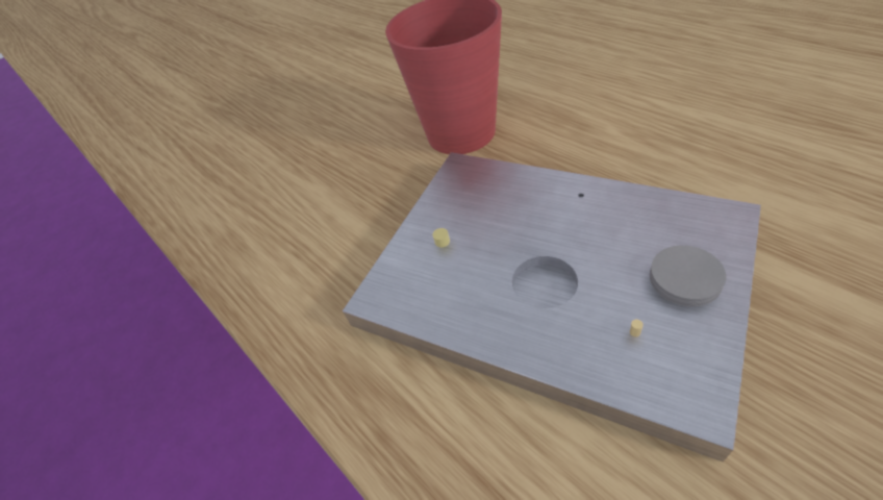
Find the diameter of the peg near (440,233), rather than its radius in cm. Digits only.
1
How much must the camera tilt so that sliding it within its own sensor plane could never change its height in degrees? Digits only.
42
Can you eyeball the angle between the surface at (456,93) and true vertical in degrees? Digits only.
8
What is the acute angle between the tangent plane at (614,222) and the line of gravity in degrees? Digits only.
90
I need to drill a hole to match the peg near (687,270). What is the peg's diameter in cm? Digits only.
4
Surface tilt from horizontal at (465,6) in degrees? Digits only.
82
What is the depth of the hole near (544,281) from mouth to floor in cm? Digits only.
1
